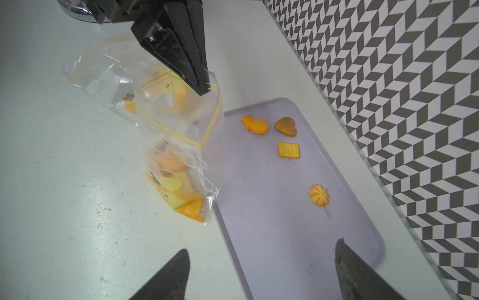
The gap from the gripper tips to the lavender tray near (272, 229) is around 235 millimetres.
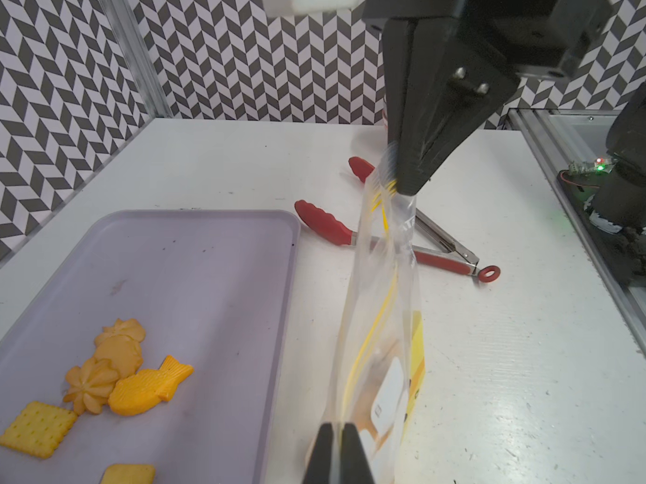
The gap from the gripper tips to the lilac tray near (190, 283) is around 292 millimetres.
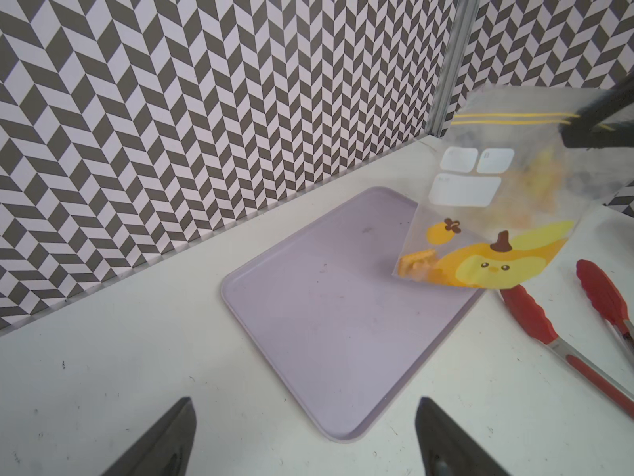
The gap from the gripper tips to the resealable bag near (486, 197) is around 280 millimetres.
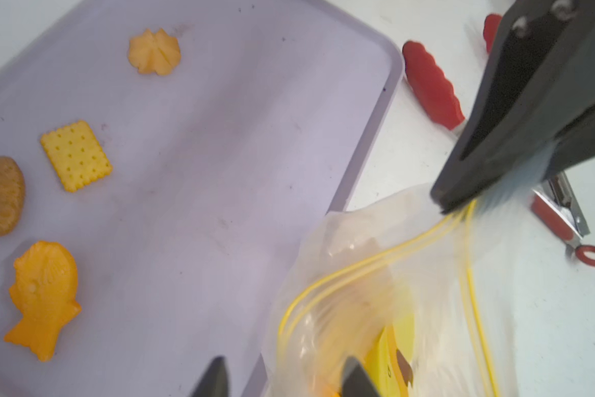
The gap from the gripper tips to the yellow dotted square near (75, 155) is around 226 millimetres.
